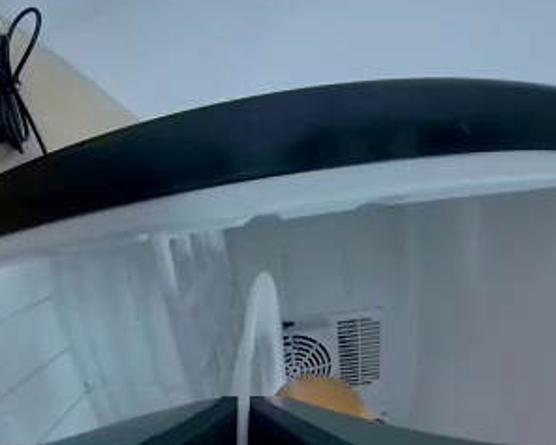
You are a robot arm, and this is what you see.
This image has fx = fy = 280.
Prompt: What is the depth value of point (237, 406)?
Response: 9 cm

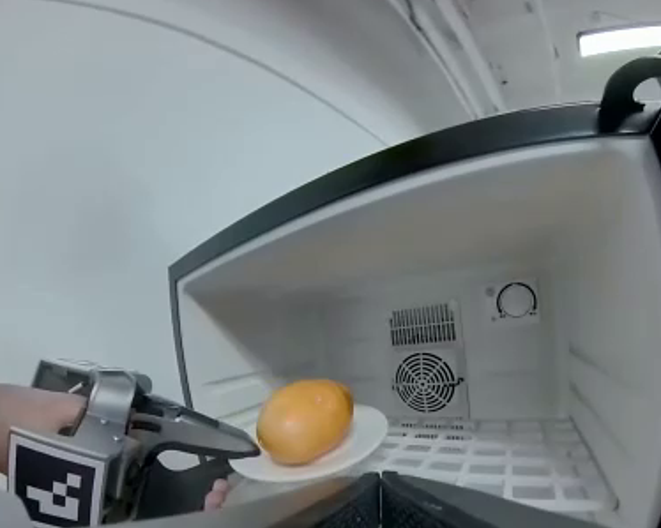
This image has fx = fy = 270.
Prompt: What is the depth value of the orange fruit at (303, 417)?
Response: 18 cm

